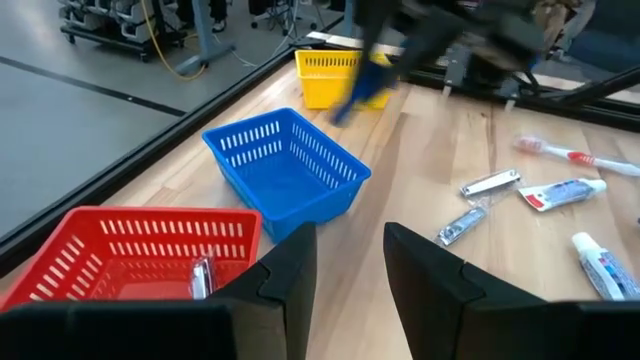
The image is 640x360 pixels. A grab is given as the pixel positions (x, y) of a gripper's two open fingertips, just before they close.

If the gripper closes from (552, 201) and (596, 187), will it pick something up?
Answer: No

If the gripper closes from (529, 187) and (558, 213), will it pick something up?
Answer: No

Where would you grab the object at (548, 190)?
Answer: [[553, 181], [586, 207]]

